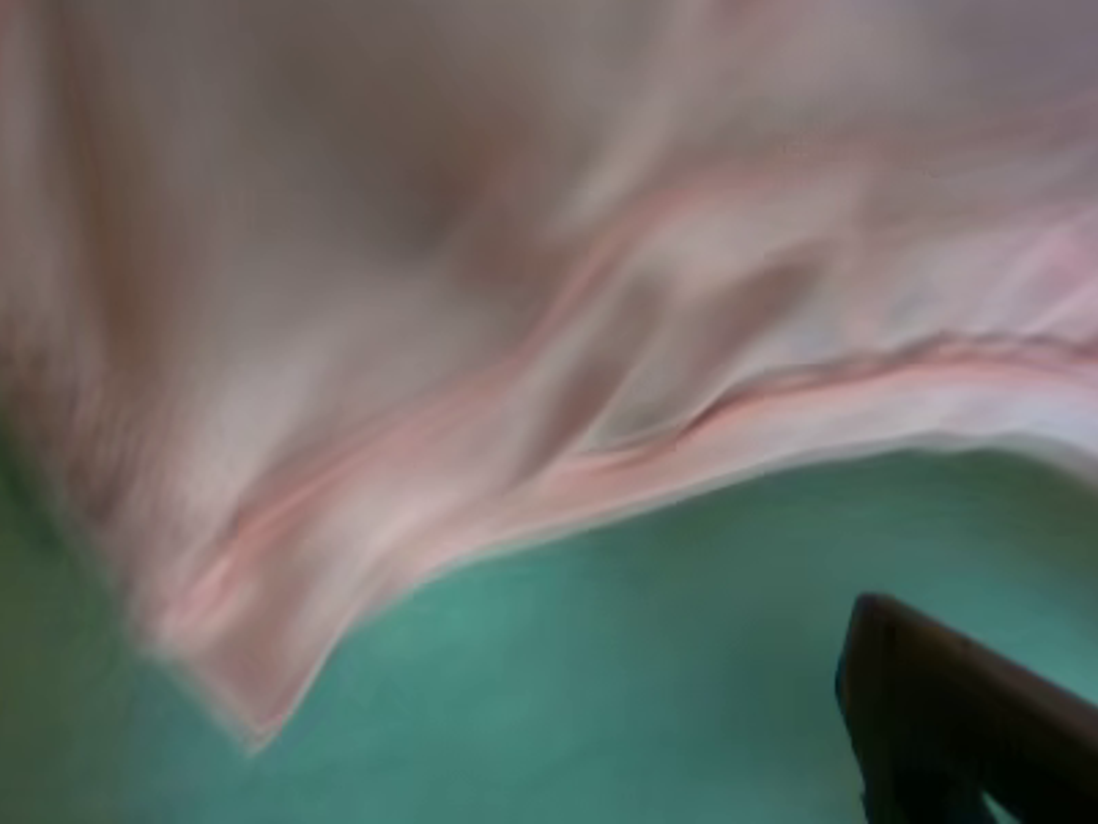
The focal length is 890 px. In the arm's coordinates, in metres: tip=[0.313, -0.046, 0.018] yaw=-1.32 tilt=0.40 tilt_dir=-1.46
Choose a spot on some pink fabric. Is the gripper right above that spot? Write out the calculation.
Pink fabric: at (507, 184)
Spot straight below the gripper: (319, 476)
Offset right in the picture ≈ 0.025 m
Offset up in the picture ≈ 0.038 m
Picture right, in the arm's axes = (cos(yaw), sin(yaw)) = (cos(-1.32), sin(-1.32)) = (0.248, -0.969)
Picture up, in the arm's axes = (-sin(yaw), cos(yaw)) = (0.969, 0.248)
Move = offset right × picture right + offset up × picture up = 0.025 × (0.248, -0.969) + 0.038 × (0.969, 0.248) = (0.043, -0.015) m
Goal = tip + move = (0.313, -0.046) + (0.043, -0.015) = (0.356, -0.061) m
Distance to move = √(0.043² + (-0.015)²) = 0.046 m
Lined up (within 0.02 m)? 0.046 ≥ 0.02, so no
